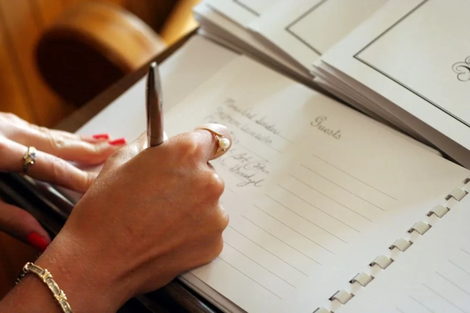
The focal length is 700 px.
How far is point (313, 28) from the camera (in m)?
0.635
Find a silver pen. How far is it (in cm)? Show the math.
Position in the image: (154, 107)
Opposite edges: (153, 62), (154, 145)
Span in pixels = √((154 − 153)² + (145 − 62)²) = 83 px
Actual span ≈ 5.7 cm
Depth = focal length × actual span ÷ span in pixels = 700 × 5.7 ÷ 83 = 48.1 cm
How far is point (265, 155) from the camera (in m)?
0.570
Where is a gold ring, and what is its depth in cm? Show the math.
Position in the image: (220, 140)
Opposite edges: (206, 128), (227, 148)
Span in pixels = √((227 − 206)² + (148 − 128)²) = 29 px
Actual span ≈ 2.2 cm
Depth = focal length × actual span ÷ span in pixels = 700 × 2.2 ÷ 29 = 53.1 cm
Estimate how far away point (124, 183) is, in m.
0.493
